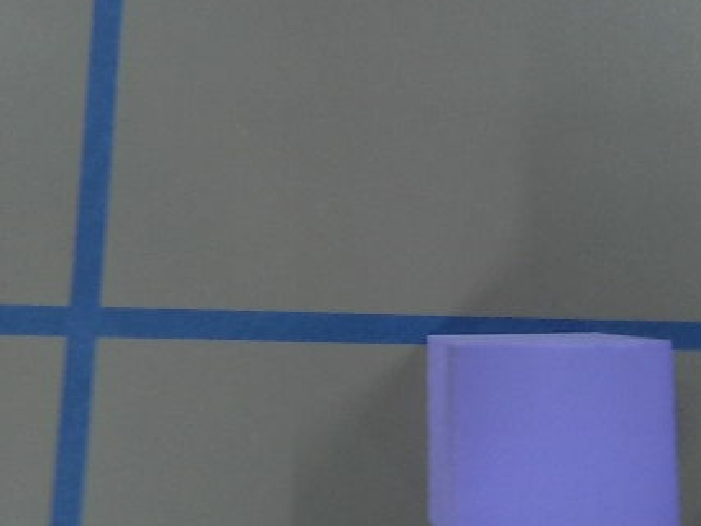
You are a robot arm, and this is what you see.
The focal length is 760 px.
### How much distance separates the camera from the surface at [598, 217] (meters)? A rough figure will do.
~0.26 m.

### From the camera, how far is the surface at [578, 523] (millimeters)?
~197 mm.

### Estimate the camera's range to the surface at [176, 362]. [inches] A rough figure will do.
~10 in.

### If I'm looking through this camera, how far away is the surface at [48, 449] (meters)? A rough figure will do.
~0.26 m.

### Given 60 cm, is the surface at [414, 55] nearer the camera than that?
Yes.

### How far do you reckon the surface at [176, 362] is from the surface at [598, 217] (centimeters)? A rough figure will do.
~15 cm.

